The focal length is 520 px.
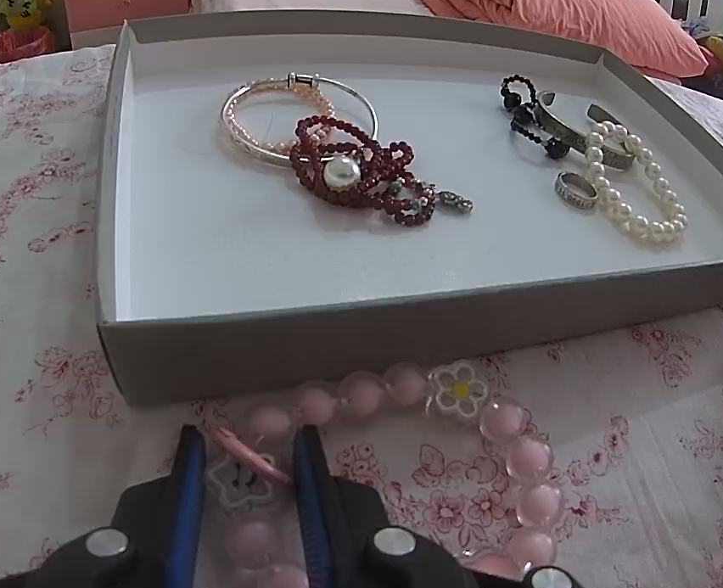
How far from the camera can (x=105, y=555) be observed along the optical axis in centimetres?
6.4

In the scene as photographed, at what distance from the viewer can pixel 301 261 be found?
6.74 inches

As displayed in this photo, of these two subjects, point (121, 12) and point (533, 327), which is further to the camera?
point (121, 12)

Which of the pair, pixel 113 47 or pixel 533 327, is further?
pixel 113 47

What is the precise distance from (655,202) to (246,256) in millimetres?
218

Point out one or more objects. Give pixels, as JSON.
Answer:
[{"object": "pink bead bracelet", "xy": [507, 428]}]

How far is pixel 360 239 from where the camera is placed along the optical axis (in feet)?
0.60

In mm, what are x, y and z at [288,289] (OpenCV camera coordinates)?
(-23, -1, 162)

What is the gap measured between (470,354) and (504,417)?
21 mm

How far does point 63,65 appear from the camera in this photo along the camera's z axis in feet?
0.85

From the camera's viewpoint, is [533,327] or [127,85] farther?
[127,85]

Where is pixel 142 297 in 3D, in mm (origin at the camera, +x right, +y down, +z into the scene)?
(-67, 1, 149)

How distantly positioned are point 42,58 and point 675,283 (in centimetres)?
36.0

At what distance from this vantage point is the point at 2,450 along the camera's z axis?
108 mm

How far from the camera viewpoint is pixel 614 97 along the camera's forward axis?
32.6cm

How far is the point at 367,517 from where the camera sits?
0.281ft

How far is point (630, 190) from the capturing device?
9.83 inches

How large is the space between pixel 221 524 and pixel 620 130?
0.27 meters
